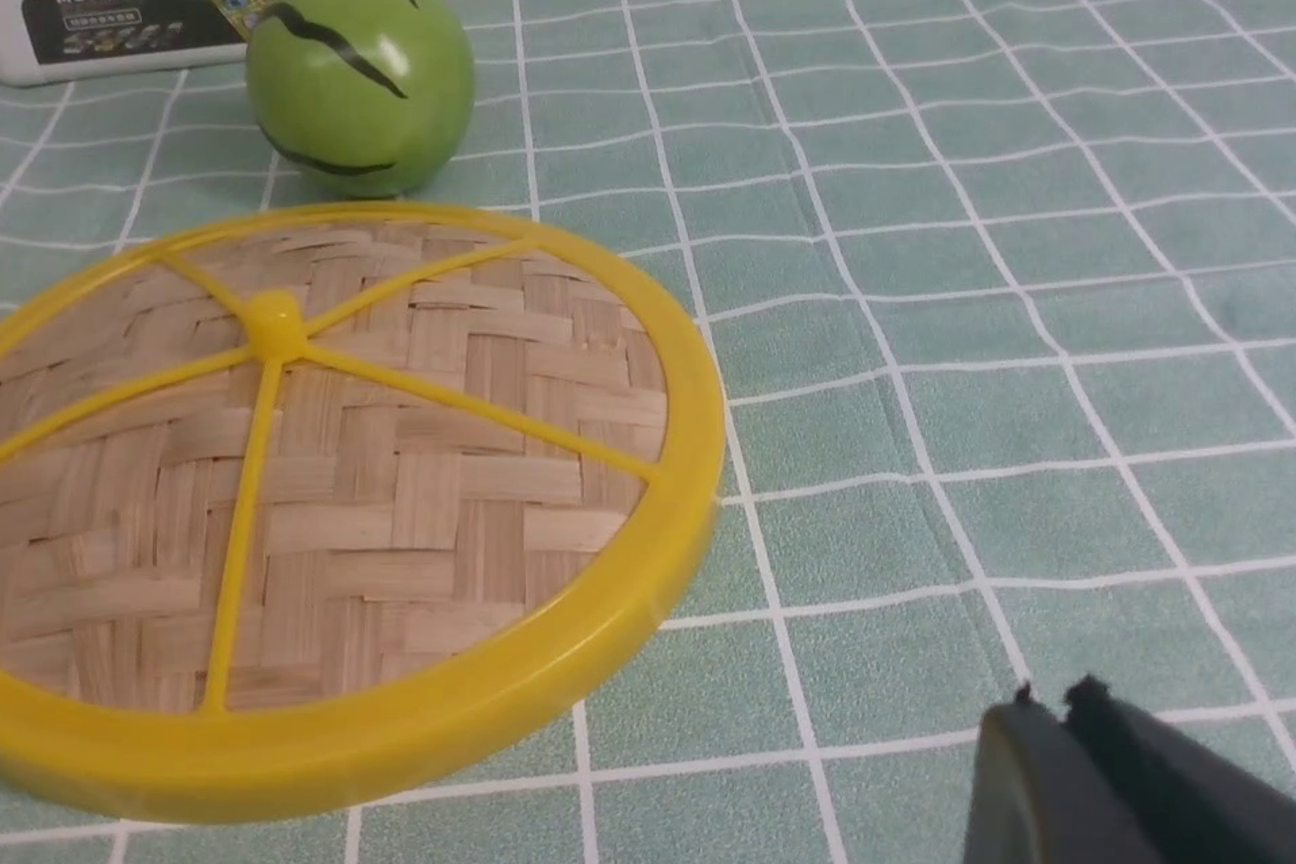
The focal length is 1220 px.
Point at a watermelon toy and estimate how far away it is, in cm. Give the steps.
Location: (357, 53)
Edge pixels: (247, 94), (473, 94)
Size in pixels = 473 - 247 = 226 px
Physical size ~ 7.5 cm
Distance = focal length * physical size / size in pixels = 1220 * 7.5 / 226 = 40.5 cm
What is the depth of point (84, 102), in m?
0.519
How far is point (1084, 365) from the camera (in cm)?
34.2
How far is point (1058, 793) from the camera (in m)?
0.093
